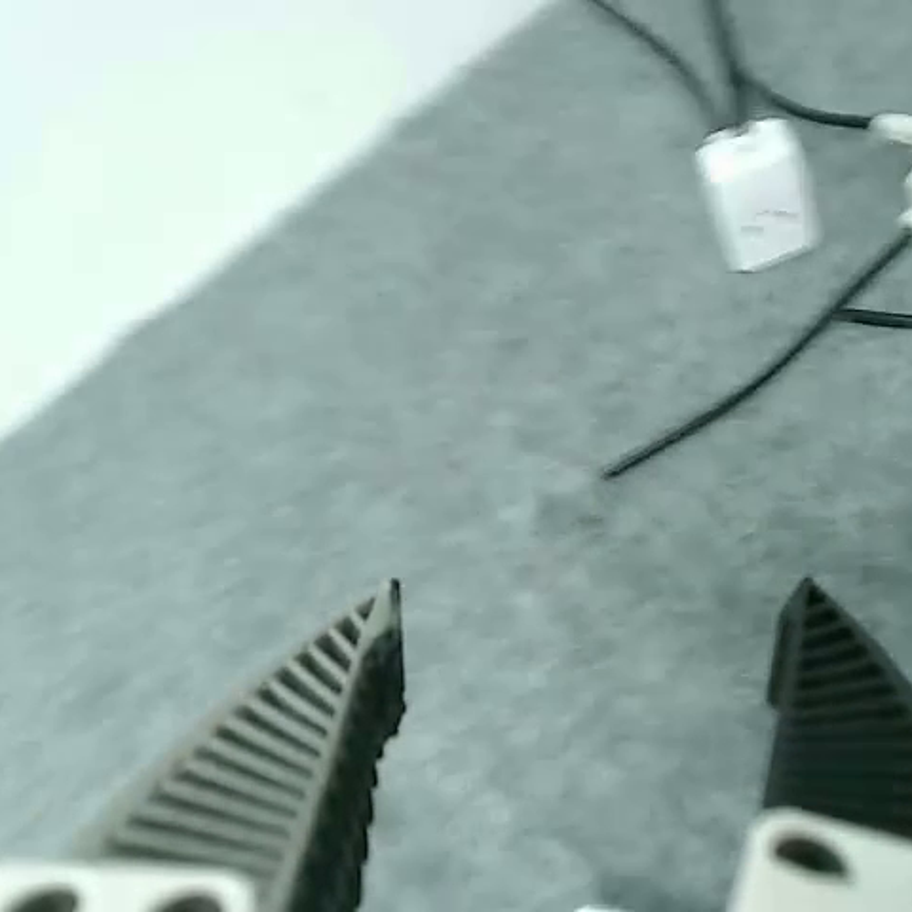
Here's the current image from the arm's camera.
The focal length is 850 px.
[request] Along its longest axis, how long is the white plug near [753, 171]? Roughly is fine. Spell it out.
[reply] fifty-one millimetres
